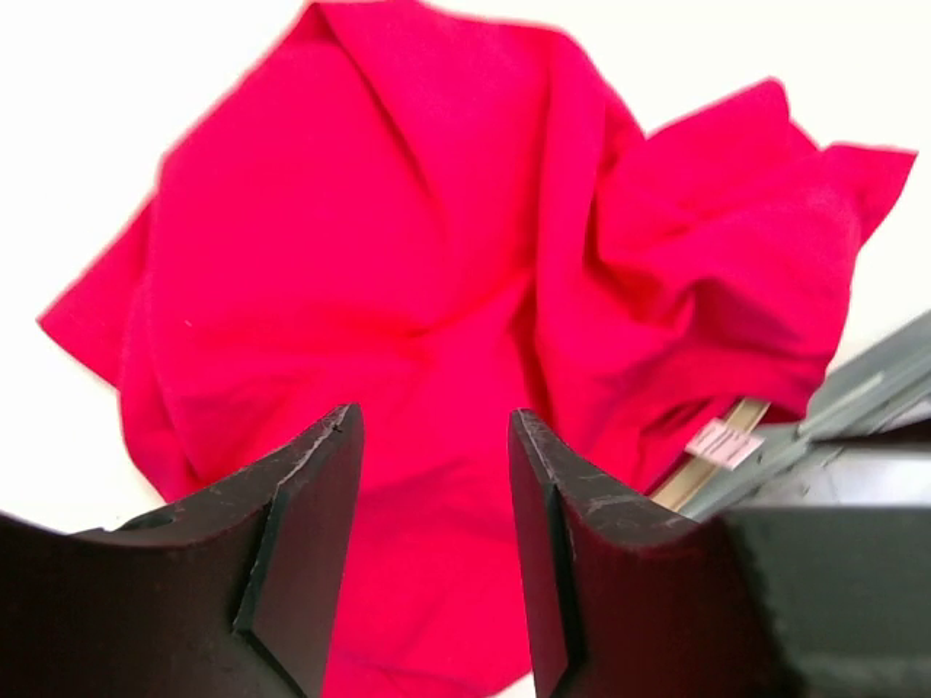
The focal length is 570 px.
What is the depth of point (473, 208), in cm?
29.8
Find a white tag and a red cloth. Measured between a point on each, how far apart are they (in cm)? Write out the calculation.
White tag: pixel (722, 444), depth ≈ 32.9 cm
Red cloth: pixel (425, 224), depth ≈ 29.9 cm
Difference across the image ≈ 20.8 cm
Depth difference = 32.9 - 29.9 = 3.0 cm
Total distance = sqrt(difference across the image^2 + depth difference^2) = sqrt(20.8^2 + 3.0^2) = 21.0 cm
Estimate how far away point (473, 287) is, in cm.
30.4
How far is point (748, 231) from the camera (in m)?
0.30
